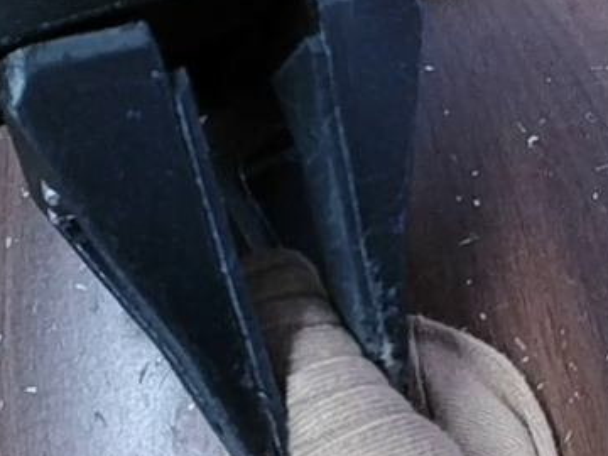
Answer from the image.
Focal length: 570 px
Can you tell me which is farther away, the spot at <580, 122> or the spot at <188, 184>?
The spot at <580, 122>.
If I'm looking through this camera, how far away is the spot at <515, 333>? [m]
0.129 metres.
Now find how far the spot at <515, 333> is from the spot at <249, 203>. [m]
0.070 metres.
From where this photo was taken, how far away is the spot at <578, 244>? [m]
0.138 metres.
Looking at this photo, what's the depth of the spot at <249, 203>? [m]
0.123 metres.
